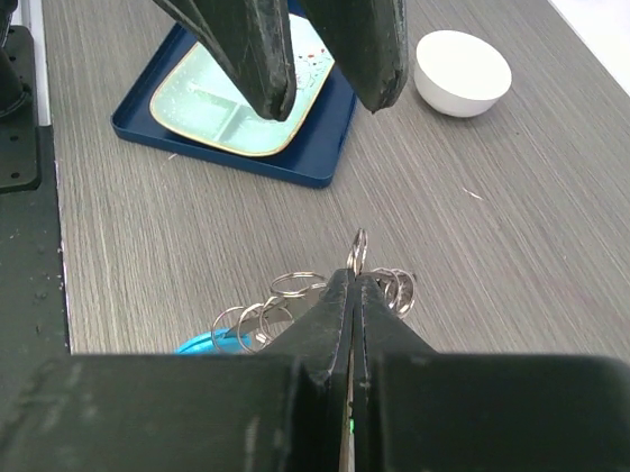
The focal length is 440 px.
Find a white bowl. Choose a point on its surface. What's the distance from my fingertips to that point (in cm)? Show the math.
Where the fingertips would meet: at (352, 285), depth ≈ 14.9 cm
White bowl: at (463, 75), depth ≈ 51.5 cm
Forward = object depth - fingertip depth = 51.5 - 14.9 = 36.6 cm
Right of the fingertips ≈ 12.3 cm
Down from the fingertips ≈ -20.1 cm
Total distance = √(forward² + right² + down²) = √(36.6² + 12.3² + (-20.1)²) = 43.5 cm
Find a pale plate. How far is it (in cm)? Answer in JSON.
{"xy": [198, 103], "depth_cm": 42.2}
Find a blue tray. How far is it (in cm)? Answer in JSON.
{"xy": [308, 162], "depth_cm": 42.9}
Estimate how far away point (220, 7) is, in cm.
10.0
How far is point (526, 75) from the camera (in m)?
0.583
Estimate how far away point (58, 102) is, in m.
0.407
